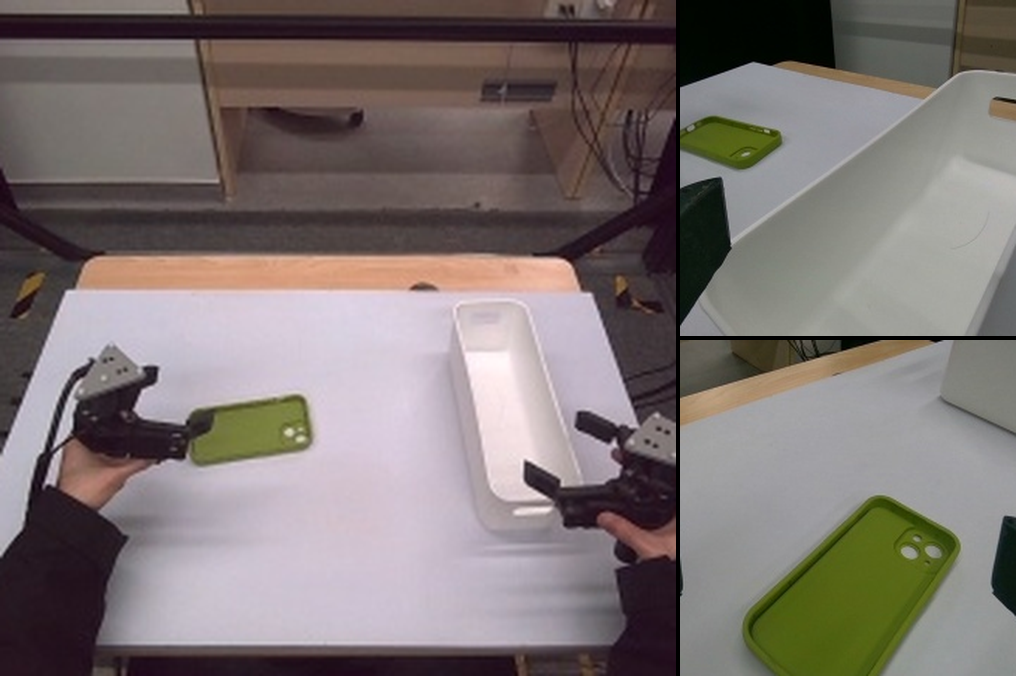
- How much distance separates the camera from the green phone case @ <852, 596> (metres)?
- The depth is 0.210m.
- For this image, is the camera closer to pixel <728, 608> or not, when compared with the white table @ <733, 464>? Return a boolean.
- True
- How much distance separates the camera from pixel <728, 530> (metres)?
- About 0.236m from the camera.
- How far away does pixel <725, 446> sit from the point where this was shot (metres)?
- 0.305m from the camera.
- Say the depth of pixel <887, 481>. I need it in metres.
- Somewhere near 0.299m.
- What distance is pixel <812, 372> from the camera at (metres)?
- The depth is 0.487m.
- Pixel <773, 521> is how far from the camera (metres)?
- 0.248m from the camera.
